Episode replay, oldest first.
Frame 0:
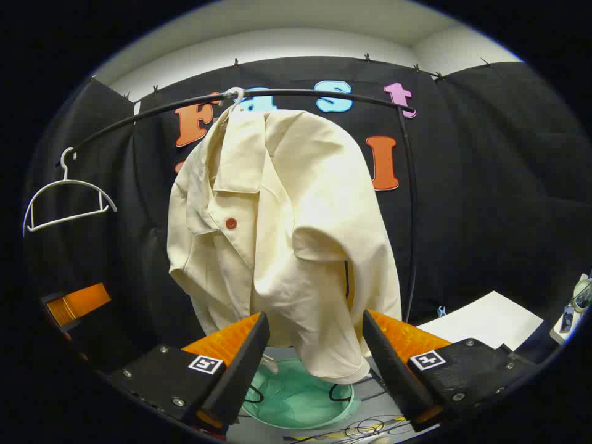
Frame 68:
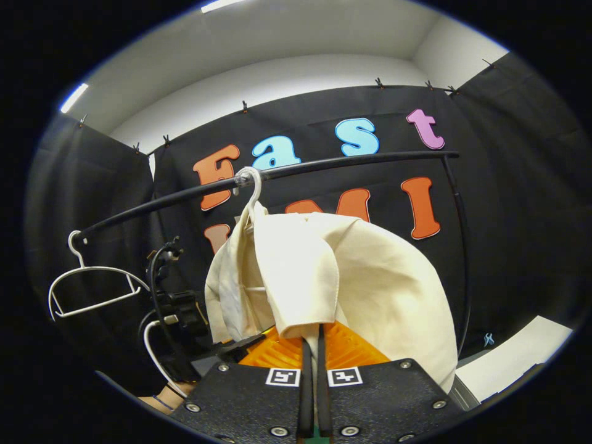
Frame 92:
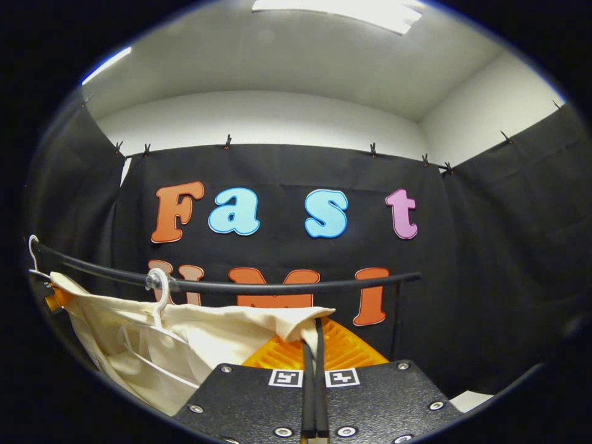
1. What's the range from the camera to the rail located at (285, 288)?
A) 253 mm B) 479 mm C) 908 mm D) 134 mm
A) 253 mm
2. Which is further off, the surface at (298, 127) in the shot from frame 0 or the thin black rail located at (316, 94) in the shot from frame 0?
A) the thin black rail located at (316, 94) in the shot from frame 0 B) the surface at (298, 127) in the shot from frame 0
A) the thin black rail located at (316, 94) in the shot from frame 0
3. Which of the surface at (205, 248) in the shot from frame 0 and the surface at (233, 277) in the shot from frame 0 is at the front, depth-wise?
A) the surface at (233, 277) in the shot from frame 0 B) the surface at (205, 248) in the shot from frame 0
A) the surface at (233, 277) in the shot from frame 0
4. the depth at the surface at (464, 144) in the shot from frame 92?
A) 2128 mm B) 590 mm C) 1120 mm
C) 1120 mm
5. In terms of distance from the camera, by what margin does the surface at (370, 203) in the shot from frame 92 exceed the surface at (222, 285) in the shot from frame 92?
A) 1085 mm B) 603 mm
B) 603 mm
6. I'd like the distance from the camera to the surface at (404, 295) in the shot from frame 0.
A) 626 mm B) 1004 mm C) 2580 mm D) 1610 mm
B) 1004 mm
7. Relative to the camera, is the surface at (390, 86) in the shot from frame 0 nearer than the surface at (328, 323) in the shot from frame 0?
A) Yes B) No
B) No
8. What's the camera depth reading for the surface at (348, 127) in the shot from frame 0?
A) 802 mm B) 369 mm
A) 802 mm
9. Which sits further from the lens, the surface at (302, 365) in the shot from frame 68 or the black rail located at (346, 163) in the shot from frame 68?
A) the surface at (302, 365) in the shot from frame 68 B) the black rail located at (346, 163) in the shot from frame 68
B) the black rail located at (346, 163) in the shot from frame 68
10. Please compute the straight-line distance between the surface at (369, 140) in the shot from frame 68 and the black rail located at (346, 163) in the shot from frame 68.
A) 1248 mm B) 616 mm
B) 616 mm
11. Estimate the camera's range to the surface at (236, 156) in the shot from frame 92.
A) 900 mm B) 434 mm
A) 900 mm
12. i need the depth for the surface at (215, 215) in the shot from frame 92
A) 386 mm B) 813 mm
B) 813 mm
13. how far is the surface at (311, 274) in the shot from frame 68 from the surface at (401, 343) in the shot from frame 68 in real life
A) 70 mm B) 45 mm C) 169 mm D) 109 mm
D) 109 mm
